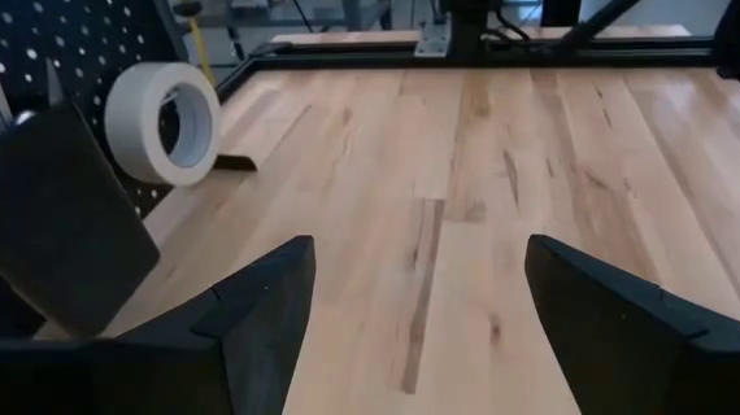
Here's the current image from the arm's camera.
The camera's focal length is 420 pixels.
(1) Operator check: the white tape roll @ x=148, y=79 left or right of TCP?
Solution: Left.
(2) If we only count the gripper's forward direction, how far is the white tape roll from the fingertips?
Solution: 26.3 cm.
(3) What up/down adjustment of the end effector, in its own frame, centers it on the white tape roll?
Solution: Up 1.9 cm.
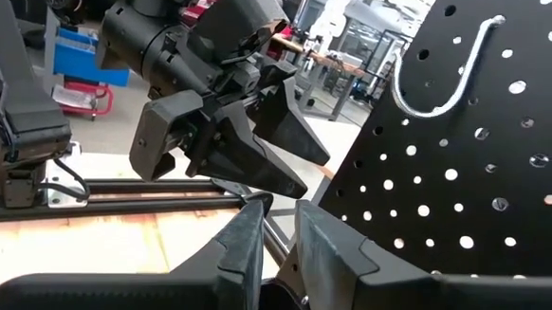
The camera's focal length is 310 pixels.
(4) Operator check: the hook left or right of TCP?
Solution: Right.
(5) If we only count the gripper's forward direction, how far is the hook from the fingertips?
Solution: 7.5 cm.
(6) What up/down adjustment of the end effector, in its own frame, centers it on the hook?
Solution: Up 6.6 cm.
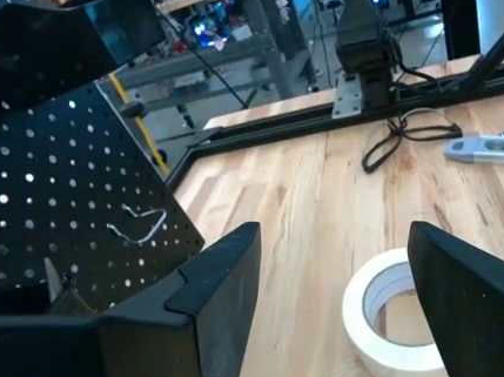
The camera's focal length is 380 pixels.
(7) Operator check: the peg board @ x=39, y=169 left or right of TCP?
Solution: Left.
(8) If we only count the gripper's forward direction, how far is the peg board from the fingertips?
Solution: 18.1 cm.
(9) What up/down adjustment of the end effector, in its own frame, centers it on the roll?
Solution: Down 16.0 cm.
